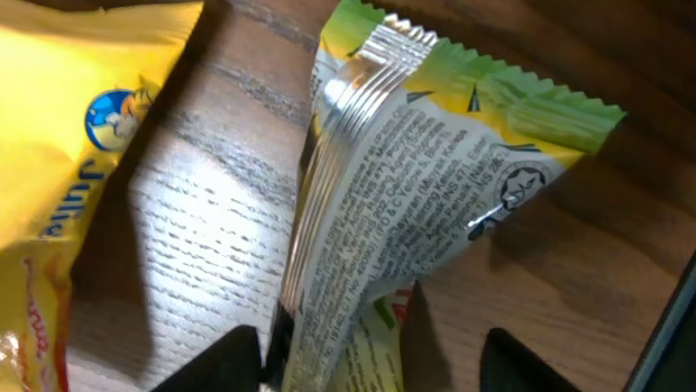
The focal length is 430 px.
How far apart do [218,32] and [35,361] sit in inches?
3.16

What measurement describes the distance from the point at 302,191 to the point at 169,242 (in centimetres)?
4.6

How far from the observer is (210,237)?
11.0 centimetres

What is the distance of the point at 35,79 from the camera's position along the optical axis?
73 millimetres

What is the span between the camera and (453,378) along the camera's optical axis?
12.1cm

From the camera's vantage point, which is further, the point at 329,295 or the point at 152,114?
the point at 152,114

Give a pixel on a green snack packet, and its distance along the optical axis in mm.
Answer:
(443, 171), 67 mm

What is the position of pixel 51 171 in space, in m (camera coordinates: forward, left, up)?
(0.076, 0.052, 0.004)

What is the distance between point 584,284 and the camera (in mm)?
110

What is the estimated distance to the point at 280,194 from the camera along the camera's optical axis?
0.11 m

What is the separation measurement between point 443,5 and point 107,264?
0.345 ft

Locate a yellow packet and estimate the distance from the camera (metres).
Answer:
(25, 160), 0.075 metres

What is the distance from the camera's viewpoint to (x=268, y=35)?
0.09 metres

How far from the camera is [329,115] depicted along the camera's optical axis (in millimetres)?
83

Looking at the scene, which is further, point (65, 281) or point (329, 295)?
point (65, 281)

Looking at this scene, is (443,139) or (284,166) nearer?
(443,139)

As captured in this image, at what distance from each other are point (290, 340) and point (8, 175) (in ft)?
0.19

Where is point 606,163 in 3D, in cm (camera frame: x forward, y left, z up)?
(10.0, -6.3, 0.8)

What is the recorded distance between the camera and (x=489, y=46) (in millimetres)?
93
